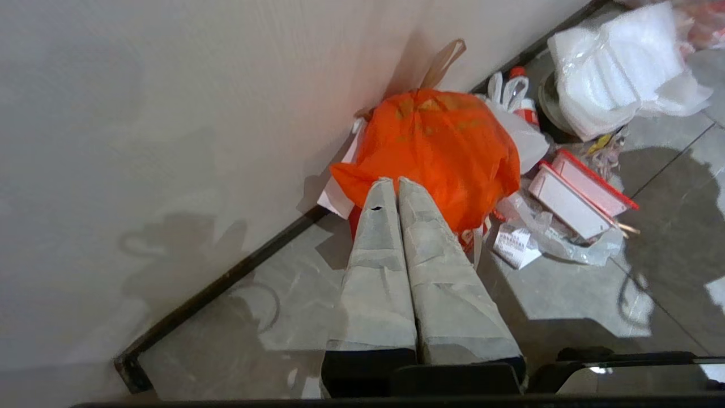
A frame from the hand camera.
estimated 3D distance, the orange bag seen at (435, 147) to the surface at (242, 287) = 46.6 centimetres
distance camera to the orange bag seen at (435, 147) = 44.8 centimetres
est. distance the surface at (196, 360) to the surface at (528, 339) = 60.5 centimetres
